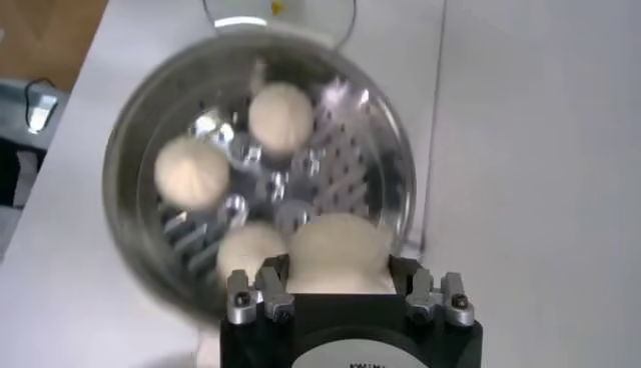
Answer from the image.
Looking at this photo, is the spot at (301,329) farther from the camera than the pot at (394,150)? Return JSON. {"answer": false}
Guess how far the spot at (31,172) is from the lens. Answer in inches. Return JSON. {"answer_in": 35.9}
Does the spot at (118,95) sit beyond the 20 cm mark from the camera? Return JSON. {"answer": true}
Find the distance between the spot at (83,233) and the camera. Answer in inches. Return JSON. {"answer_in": 18.2}
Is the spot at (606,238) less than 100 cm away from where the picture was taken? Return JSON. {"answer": true}
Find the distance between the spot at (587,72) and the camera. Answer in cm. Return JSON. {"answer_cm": 74.9}
